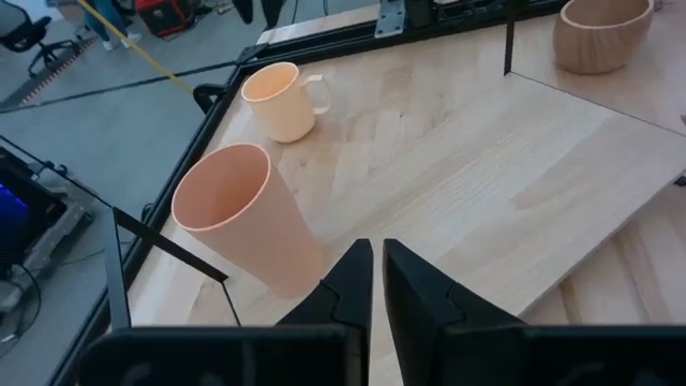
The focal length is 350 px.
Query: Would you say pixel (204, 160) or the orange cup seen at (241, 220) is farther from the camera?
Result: Pixel (204, 160) is the more distant one.
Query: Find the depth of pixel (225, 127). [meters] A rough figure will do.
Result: It's about 0.61 m away.
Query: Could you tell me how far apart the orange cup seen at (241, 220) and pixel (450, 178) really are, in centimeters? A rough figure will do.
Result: It comes to 21 cm.
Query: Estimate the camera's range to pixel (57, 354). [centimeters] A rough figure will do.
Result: About 148 cm from the camera.
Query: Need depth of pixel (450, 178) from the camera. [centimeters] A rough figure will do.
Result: I'd say 34 cm.
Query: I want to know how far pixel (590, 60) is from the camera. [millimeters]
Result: Its depth is about 407 mm.
